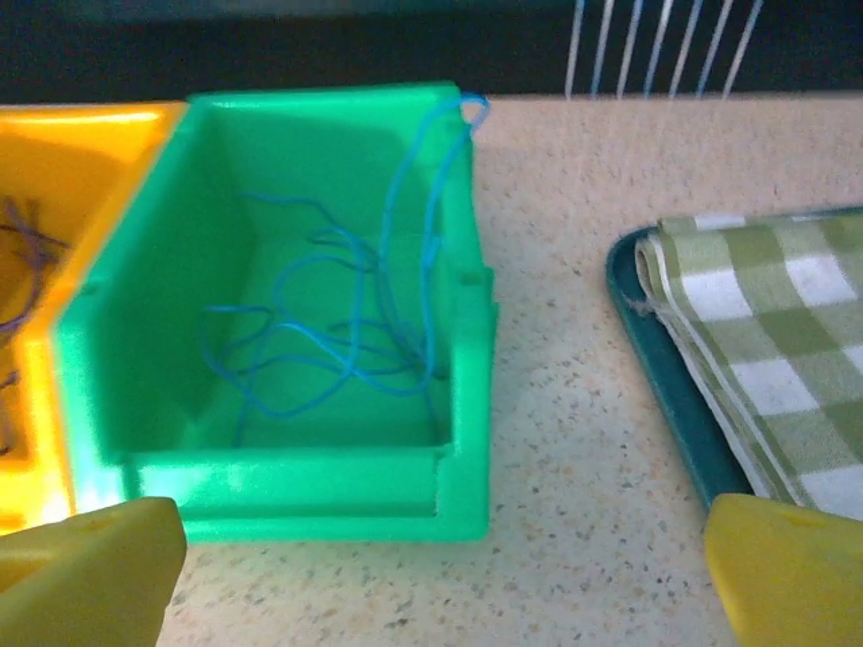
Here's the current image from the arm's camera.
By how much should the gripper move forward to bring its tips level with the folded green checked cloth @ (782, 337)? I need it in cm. 12.8
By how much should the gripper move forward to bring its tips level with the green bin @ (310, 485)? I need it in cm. 4.9
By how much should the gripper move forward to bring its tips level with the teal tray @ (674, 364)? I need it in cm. 12.0
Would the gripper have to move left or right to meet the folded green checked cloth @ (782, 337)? right
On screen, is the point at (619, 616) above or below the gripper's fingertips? below
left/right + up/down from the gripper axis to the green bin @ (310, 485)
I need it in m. 0.037 to the left, 0.037 down
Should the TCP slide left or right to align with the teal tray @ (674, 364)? right
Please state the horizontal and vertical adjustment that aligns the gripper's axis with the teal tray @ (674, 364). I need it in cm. 9.7 to the right, 3.7 down
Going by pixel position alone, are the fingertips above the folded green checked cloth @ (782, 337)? no
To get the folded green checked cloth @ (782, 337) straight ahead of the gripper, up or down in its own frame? down
